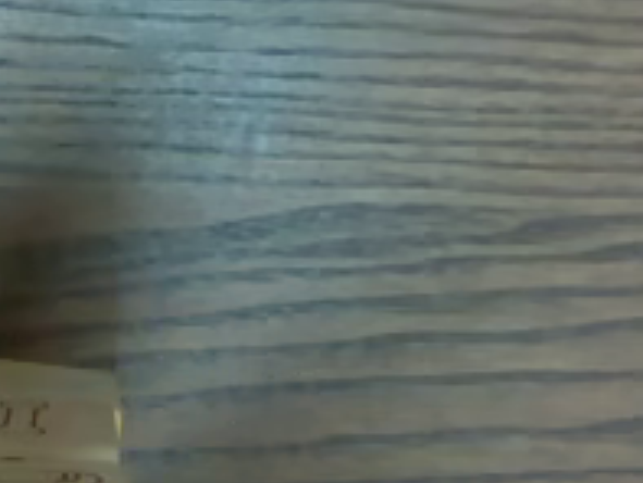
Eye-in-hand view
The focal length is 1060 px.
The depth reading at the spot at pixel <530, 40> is 228 mm.
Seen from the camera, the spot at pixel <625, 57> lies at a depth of 233 mm.
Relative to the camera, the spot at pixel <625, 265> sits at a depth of 237 mm.
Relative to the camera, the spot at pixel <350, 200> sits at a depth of 222 mm.
